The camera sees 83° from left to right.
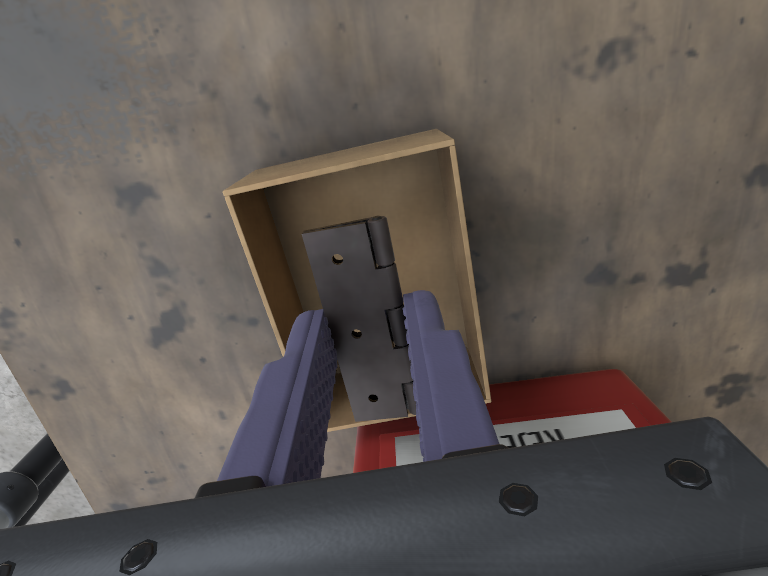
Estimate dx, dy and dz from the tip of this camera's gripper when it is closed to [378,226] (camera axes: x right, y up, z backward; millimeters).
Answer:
(3, 32, 21)

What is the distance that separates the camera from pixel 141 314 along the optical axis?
21.8 centimetres

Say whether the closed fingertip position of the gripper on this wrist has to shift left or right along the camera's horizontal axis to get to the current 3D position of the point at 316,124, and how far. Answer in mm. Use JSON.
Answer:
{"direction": "left", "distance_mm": 23}

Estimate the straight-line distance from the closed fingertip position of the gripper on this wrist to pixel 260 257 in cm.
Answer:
5.1

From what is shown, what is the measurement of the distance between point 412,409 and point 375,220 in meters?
0.07

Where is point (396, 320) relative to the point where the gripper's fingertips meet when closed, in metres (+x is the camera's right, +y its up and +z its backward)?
(0.009, 0.002, 0.007)

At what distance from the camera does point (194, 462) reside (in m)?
0.26

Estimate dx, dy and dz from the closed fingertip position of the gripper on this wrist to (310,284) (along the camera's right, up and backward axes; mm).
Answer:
(-30, 15, -56)

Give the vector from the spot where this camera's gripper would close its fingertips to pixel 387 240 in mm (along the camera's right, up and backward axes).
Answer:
(6, 28, 18)

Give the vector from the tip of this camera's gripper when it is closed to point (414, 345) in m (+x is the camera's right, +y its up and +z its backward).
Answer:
(0.013, -0.002, 0.036)

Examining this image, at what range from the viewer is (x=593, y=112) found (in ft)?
0.60

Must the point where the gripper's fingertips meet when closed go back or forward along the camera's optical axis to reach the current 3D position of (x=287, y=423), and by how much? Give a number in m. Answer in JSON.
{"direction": "back", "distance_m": 0.055}

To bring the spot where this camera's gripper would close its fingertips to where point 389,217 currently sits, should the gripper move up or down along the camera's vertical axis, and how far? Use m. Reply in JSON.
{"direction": "up", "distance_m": 0.045}

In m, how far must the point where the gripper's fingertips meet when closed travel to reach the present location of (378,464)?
0.08

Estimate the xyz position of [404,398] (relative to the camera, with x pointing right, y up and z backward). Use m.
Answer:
(0.007, -0.040, -0.159)

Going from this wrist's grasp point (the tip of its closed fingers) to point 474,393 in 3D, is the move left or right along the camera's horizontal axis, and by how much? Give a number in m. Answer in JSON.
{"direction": "right", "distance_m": 0.024}

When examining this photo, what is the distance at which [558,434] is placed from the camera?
0.19 metres

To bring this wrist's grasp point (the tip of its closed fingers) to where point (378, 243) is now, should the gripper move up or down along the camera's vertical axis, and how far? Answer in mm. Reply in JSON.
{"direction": "up", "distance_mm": 27}
